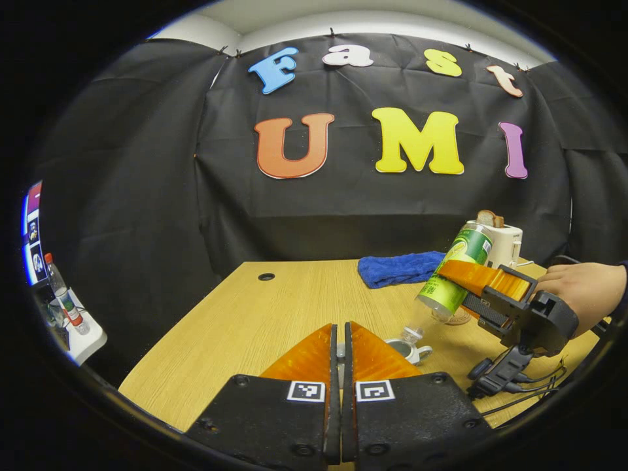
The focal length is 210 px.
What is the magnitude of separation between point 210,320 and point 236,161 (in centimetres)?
63.3

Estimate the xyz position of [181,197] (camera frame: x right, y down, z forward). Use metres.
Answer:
(-0.511, -0.163, 0.674)

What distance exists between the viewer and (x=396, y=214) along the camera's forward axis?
654 millimetres

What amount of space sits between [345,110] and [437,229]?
58.9 cm

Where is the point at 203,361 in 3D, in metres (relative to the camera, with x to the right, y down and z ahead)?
(-0.192, 0.230, 0.248)

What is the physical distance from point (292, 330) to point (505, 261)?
589mm

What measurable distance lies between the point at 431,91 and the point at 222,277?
1.228 meters

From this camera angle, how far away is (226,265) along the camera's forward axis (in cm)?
83.2

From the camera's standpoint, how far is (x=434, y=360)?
22.6 cm

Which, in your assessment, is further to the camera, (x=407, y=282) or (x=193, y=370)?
(x=407, y=282)

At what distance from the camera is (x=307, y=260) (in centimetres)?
75.8

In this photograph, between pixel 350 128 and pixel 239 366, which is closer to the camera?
pixel 239 366

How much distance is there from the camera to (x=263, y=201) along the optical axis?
0.737 m

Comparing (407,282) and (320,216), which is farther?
(320,216)

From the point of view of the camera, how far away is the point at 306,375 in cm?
7.8

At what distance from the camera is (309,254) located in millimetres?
749

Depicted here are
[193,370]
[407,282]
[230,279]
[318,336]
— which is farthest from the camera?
[230,279]

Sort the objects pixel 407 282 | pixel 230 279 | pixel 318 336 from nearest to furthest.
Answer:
pixel 318 336, pixel 407 282, pixel 230 279

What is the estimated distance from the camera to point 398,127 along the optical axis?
59.3cm

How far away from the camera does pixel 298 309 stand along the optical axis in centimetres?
43.1

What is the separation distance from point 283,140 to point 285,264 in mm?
509

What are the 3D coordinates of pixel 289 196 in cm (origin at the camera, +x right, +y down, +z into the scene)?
(-8.7, -15.4, 71.7)

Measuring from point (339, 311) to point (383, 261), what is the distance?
24.8 cm
